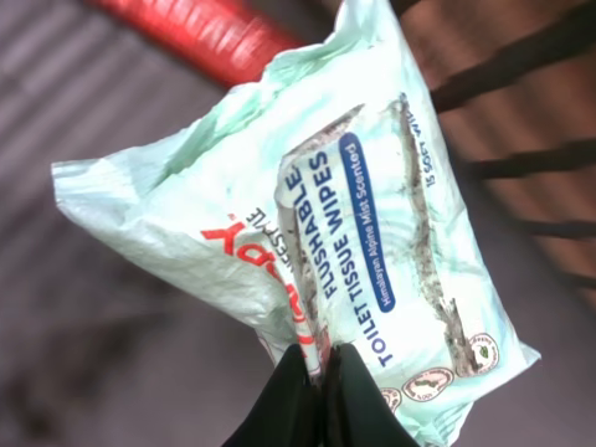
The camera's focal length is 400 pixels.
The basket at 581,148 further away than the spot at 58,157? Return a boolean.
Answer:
False
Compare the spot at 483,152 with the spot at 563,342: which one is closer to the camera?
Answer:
The spot at 483,152
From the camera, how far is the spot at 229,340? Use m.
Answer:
0.165 metres
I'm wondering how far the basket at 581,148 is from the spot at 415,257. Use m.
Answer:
0.065 metres
